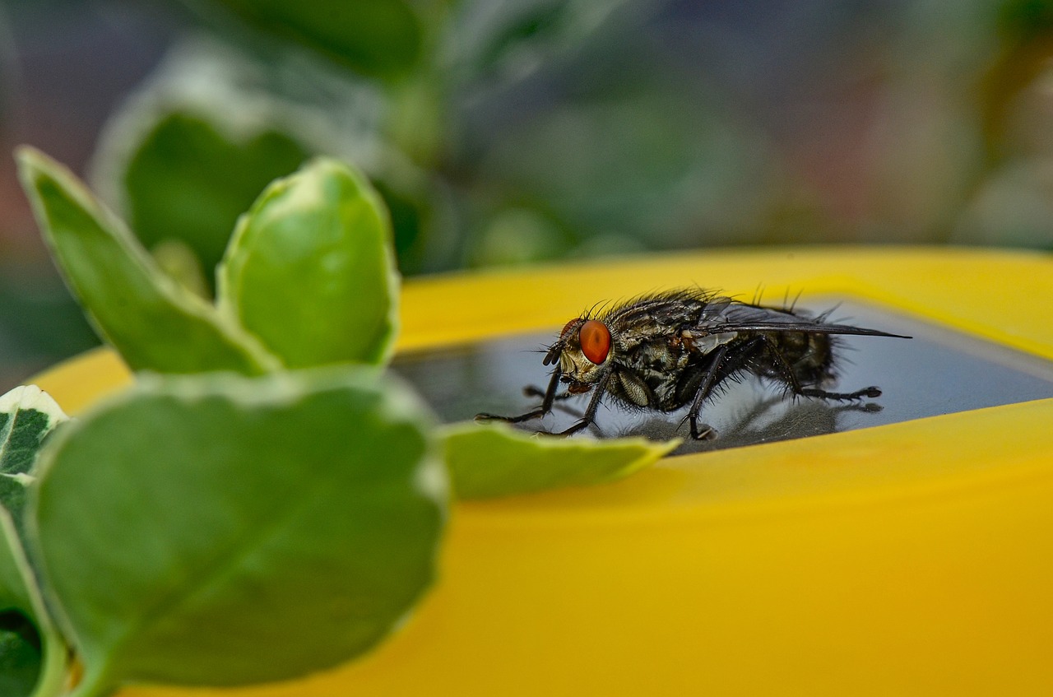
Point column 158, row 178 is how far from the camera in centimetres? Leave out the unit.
5.9
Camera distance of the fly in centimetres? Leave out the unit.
4.6
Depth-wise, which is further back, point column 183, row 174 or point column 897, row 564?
point column 183, row 174
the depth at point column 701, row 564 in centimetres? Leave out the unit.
3.1
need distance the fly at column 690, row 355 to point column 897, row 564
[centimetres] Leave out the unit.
1.5
